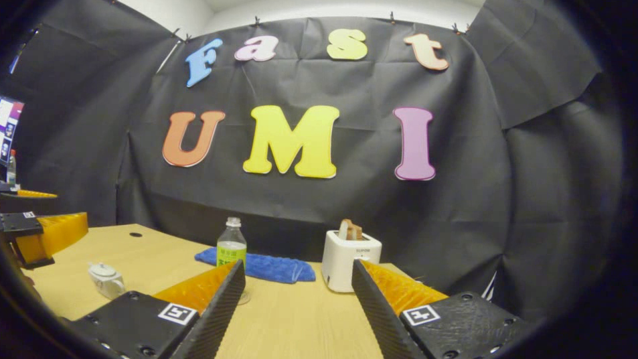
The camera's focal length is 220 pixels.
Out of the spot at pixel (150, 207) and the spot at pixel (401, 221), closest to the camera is the spot at pixel (401, 221).
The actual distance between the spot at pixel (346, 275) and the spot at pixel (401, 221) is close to 32.8 centimetres.
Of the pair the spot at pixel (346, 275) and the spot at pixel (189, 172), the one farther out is the spot at pixel (189, 172).
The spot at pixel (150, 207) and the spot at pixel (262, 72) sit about 96.2 centimetres from each other.
